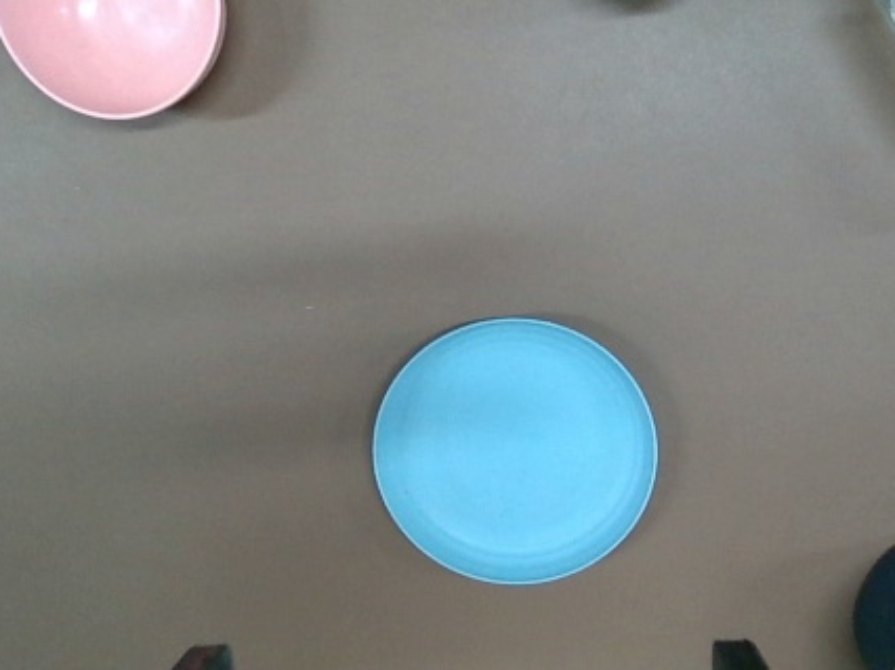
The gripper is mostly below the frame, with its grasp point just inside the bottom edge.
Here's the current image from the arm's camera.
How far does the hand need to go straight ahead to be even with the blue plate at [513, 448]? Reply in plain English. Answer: Along the gripper's pointing direction, the blue plate at [513, 448] lies ahead of the fingertips by 0.423m.
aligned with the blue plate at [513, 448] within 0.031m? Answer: nope
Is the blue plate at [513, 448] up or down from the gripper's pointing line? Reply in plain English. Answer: In the tool frame, the vertical direction toward the blue plate at [513, 448] is down.
